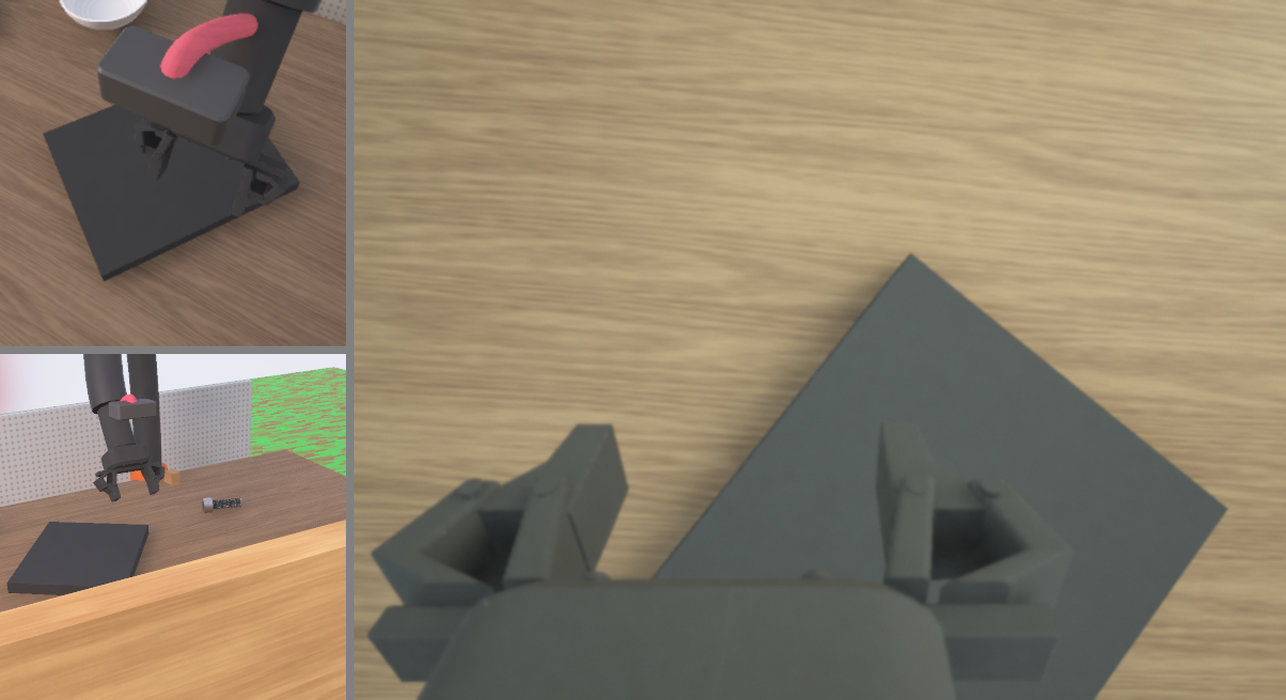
camera depth of the box at (974, 434): 256mm
the spot at pixel (504, 243) observed depth: 268mm
point-to-point distance the box at (974, 434)–the spot at pixel (504, 243): 246mm
